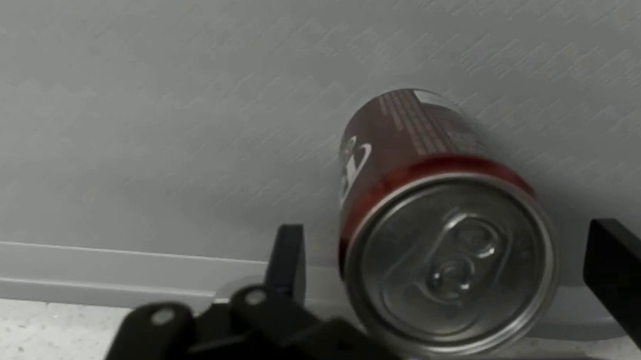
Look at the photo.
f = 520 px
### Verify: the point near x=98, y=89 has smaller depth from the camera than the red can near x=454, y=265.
No

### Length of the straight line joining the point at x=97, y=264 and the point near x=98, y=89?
Measured point to point, the point at x=97, y=264 and the point near x=98, y=89 are 8.1 cm apart.

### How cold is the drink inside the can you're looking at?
I can't tell the drink's temperature from this photo.

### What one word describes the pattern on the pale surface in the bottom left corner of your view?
Speckled

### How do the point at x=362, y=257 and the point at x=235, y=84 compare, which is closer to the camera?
When the point at x=362, y=257 and the point at x=235, y=84 are compared by distance to the camera, the closer is the point at x=362, y=257.

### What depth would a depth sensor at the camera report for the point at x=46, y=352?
The point at x=46, y=352 lies at roughly 27.4 cm from the camera.

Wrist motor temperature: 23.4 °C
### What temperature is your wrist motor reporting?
My wrist motor is reporting 23.4 °C.

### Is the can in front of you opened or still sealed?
Still sealed

